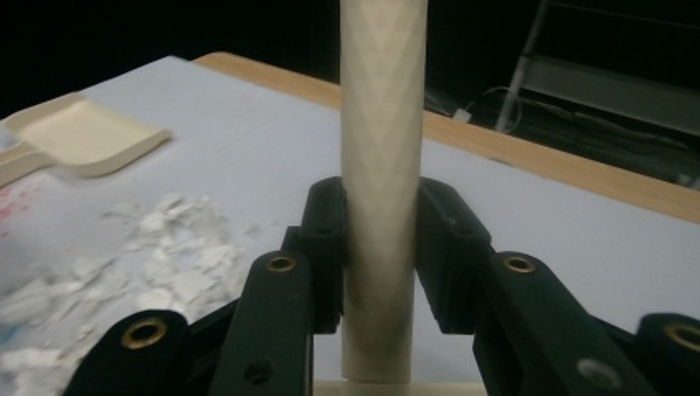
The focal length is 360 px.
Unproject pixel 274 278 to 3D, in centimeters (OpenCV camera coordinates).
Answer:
(-1.4, 1.5, 6.8)

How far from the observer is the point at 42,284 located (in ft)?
0.844

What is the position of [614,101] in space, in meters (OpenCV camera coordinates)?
(1.028, -0.373, 1.378)

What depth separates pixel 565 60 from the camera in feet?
4.543

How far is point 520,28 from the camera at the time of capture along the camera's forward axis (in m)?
1.423

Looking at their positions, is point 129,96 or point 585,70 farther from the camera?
point 585,70

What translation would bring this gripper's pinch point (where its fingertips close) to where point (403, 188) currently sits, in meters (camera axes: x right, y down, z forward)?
(0.005, -0.009, -0.021)

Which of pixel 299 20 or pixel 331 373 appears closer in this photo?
pixel 331 373

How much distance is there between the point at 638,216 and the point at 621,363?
367 millimetres

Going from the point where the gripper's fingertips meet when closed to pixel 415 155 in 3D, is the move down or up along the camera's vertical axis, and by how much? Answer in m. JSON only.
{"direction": "up", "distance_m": 0.017}

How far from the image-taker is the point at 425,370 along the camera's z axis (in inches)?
8.95

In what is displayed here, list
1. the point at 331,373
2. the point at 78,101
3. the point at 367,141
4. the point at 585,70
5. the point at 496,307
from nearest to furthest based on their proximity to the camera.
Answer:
the point at 496,307
the point at 367,141
the point at 331,373
the point at 78,101
the point at 585,70

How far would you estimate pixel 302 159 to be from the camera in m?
0.392

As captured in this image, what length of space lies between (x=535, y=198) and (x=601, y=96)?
137.6 centimetres

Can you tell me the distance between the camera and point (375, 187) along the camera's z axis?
91mm

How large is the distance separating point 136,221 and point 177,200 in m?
0.039

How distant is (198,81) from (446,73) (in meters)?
1.526

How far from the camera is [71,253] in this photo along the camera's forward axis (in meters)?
0.291

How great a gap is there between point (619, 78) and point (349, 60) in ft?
5.398

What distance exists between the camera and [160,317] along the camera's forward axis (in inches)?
2.43

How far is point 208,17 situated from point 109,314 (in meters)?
1.185

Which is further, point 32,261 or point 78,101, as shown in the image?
point 78,101

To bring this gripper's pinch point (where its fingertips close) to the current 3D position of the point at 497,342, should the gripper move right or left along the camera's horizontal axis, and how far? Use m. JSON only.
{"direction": "right", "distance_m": 0.020}

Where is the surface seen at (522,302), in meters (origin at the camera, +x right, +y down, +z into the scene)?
(0.030, 0.018, 0.061)

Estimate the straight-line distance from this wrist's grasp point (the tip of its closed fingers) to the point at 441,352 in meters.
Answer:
0.165

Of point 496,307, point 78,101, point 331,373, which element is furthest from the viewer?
point 78,101

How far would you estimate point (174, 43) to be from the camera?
3.713 ft
